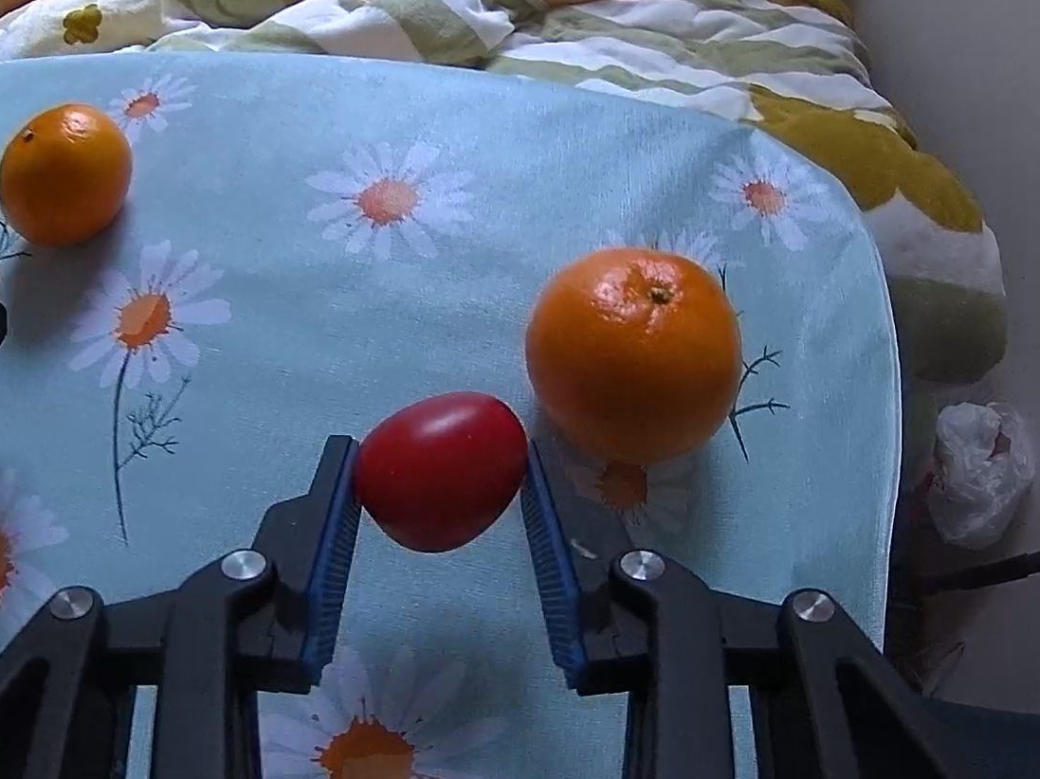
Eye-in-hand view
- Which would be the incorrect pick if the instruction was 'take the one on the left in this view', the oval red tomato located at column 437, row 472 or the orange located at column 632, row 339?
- the orange
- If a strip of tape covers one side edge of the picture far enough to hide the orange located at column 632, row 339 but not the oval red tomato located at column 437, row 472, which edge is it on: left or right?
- right
